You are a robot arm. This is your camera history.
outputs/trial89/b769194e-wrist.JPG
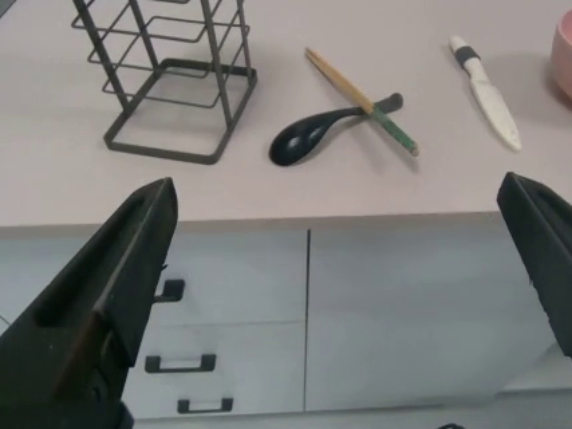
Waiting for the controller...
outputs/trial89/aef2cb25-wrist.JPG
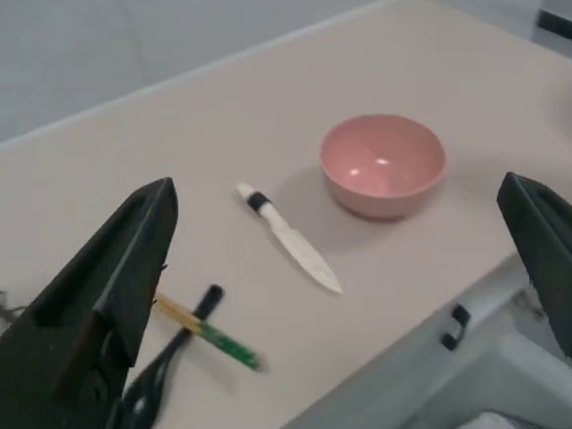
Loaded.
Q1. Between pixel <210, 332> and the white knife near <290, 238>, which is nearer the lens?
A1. pixel <210, 332>

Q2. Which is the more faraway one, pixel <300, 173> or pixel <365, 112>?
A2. pixel <365, 112>

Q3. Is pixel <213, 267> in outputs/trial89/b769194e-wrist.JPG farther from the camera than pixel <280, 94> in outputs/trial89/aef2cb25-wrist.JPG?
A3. no

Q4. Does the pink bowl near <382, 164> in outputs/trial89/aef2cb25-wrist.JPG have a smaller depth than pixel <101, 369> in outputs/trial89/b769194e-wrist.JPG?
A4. no

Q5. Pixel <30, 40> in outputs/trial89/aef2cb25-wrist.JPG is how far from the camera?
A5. 0.646 meters

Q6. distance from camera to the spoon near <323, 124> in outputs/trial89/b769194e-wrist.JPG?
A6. 0.427 meters

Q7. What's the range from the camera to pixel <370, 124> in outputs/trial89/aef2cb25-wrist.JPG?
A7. 0.576 meters

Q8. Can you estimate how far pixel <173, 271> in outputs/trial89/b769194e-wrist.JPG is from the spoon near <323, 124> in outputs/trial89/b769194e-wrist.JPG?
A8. 0.228 meters

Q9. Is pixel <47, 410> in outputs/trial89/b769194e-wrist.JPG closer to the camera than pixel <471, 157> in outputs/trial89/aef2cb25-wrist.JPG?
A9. yes

